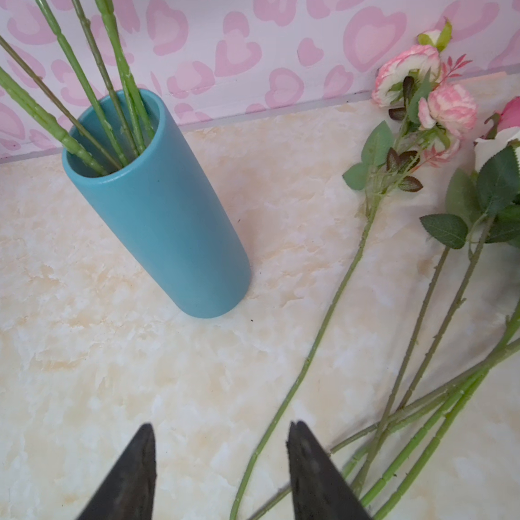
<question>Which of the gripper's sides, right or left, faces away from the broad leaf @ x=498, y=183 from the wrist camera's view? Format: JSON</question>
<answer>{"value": "left"}</answer>
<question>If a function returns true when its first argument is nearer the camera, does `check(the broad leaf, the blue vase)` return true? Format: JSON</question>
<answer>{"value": "no"}</answer>
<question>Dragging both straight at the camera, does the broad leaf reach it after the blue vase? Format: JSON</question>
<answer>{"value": "yes"}</answer>
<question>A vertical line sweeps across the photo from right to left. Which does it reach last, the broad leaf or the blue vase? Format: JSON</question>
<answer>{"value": "the blue vase"}</answer>
